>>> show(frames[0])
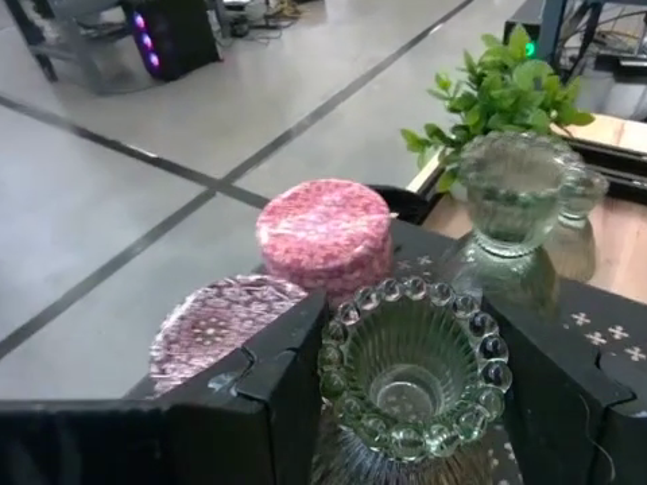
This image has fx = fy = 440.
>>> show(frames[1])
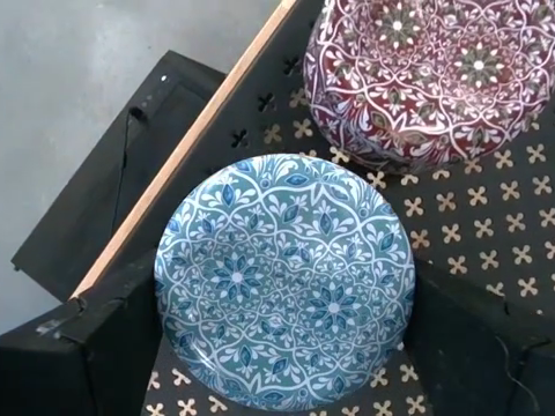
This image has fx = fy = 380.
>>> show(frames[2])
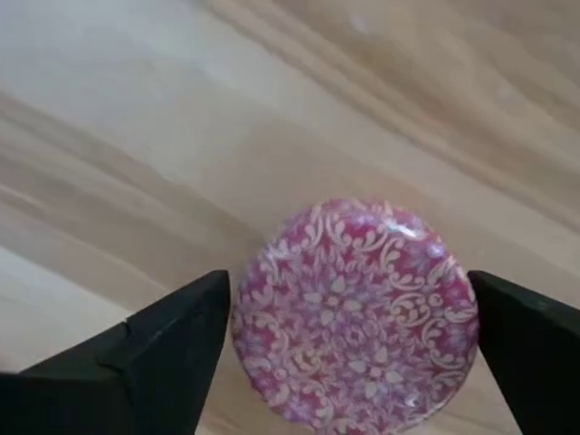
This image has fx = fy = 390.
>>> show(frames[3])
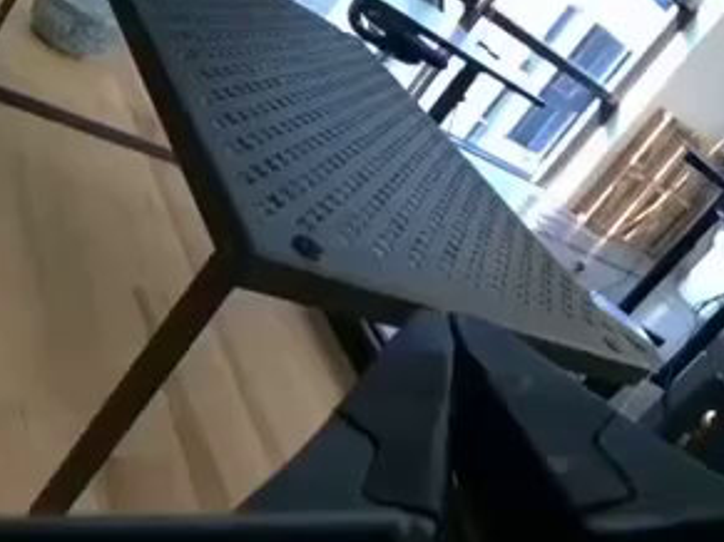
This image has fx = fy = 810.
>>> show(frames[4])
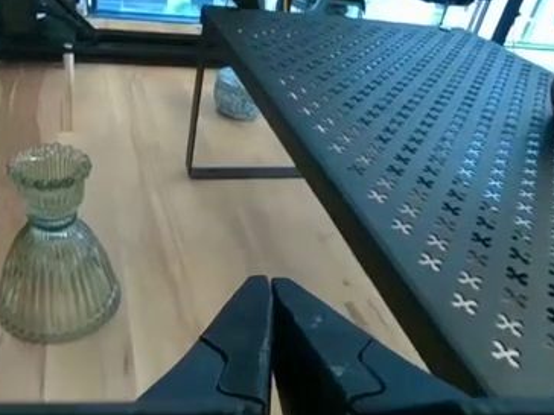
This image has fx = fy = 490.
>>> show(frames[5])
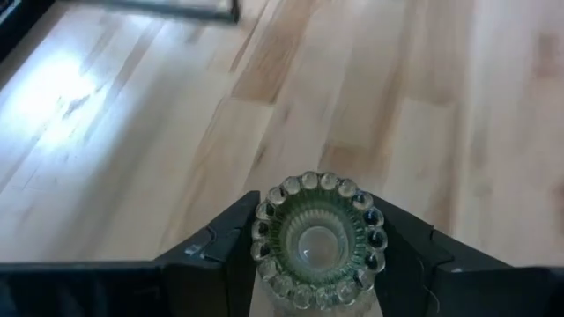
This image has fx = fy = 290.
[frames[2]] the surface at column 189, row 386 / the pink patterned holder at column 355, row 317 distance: 0.04 m
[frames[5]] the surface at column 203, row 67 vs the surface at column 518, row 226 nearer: the surface at column 518, row 226
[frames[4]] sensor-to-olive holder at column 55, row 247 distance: 0.25 m
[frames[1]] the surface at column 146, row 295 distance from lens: 0.08 m
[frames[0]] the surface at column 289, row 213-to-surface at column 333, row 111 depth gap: 2.09 m
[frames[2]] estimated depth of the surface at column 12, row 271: 0.15 m
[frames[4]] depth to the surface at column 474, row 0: 3.20 m
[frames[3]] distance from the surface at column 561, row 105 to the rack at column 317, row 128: 4.04 m
